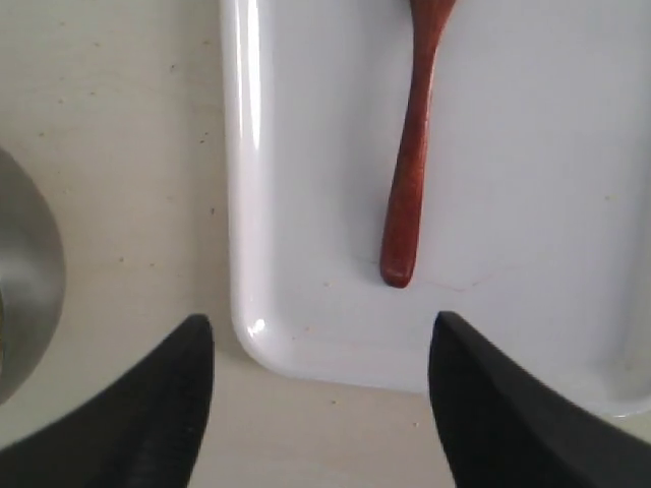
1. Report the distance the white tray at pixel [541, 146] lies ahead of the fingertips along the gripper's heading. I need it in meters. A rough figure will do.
0.10 meters.
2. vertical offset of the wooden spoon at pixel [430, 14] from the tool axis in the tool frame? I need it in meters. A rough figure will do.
0.08 meters up.
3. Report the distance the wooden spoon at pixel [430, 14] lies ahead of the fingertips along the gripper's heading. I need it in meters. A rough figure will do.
0.11 meters.
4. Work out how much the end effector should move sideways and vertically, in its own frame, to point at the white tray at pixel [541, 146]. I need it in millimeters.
91 millimeters to the right and 29 millimeters up.
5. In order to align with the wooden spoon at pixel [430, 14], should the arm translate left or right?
Right.
